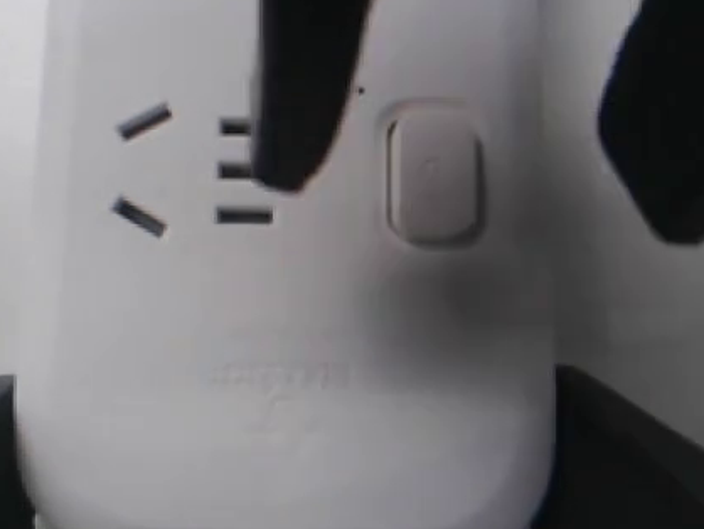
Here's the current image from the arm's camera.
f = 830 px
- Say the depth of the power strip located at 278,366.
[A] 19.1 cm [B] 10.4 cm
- B
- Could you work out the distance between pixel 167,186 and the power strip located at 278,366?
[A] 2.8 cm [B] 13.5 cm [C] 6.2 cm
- A
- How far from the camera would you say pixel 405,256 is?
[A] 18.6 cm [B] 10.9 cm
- B
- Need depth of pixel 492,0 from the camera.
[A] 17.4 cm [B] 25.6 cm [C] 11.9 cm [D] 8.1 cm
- C
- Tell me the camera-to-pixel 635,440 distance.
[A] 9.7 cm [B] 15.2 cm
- A
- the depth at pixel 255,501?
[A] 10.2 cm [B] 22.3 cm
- A
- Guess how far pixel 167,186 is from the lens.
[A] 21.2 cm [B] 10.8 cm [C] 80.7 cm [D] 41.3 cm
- B
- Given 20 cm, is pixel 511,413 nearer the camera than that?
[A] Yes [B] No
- A
